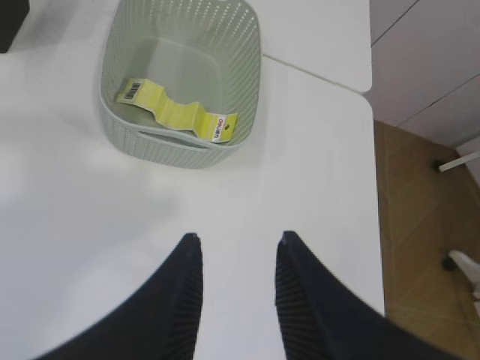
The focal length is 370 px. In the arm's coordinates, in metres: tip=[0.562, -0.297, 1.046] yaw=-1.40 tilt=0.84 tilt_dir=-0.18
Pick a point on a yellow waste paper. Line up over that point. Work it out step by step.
Yellow waste paper: pixel (176, 112)
Going straight down, the gripper lands at: (135, 280)
Offset right in the picture ~ 0.034 m
Offset up in the picture ~ 0.191 m
Picture right, in the arm's axes = (cos(yaw), sin(yaw)) = (cos(-1.40), sin(-1.40)) = (0.170, -0.985)
Picture up, in the arm's axes = (-sin(yaw), cos(yaw)) = (0.985, 0.170)
Move = offset right * picture right + offset up * picture up = 0.034 * (0.170, -0.985) + 0.191 * (0.985, 0.170) = (0.194, -0.001) m
New position = tip + move = (0.562, -0.297) + (0.194, -0.001) = (0.756, -0.298) m
Length of the move = sqrt(0.194**2 + (-0.001)**2) = 0.194 m
Lined up to begin with (within 0.02 m)? 0.194 >= 0.02, so no
